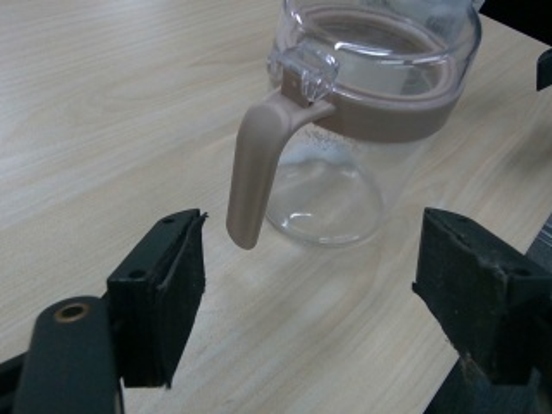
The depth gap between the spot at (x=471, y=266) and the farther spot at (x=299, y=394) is 7.9 centimeters.
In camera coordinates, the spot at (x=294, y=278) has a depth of 19.0 centimeters.
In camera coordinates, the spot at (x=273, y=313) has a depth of 17.7 centimeters.
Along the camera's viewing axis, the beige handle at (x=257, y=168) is 13.2 centimeters out.
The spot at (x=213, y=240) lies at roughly 19.8 centimeters from the camera.
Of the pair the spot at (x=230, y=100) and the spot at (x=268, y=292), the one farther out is the spot at (x=230, y=100).
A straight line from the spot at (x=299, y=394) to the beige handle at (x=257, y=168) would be 9.6 centimeters long.
